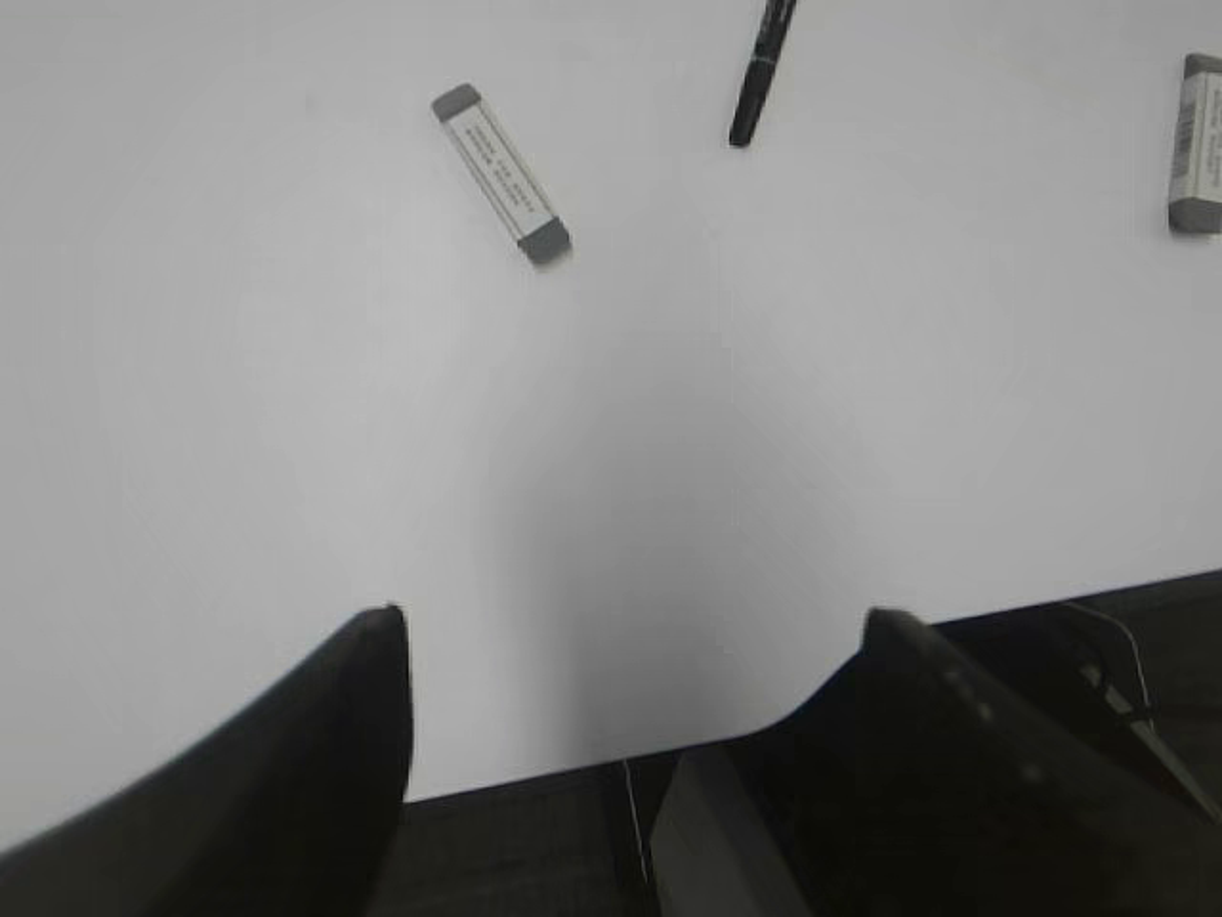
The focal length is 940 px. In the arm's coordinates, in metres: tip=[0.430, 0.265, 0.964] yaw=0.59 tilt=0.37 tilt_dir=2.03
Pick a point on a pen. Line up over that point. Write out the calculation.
Pen: pixel (745, 123)
Spot straight below the gripper: (590, 519)
Offset right in the image ≈ 0.048 m
Offset up in the image ≈ 0.129 m
Image right, in the arm's axes = (cos(yaw), sin(yaw)) = (cos(0.59), sin(0.59)) = (0.831, 0.556)
Image up, in the arm's axes = (-sin(yaw), cos(yaw)) = (-0.556, 0.831)
Move = offset right · image right + offset up · image up = 0.048 · (0.831, 0.556) + 0.129 · (-0.556, 0.831) = (-0.032, 0.134) m
Target = tip + move = (0.430, 0.265) + (-0.032, 0.134) = (0.398, 0.399) m
Distance to move = √((-0.032)² + 0.134²) = 0.138 m
Already lined up (within 0.02 m)? 0.138 ≥ 0.02, so no
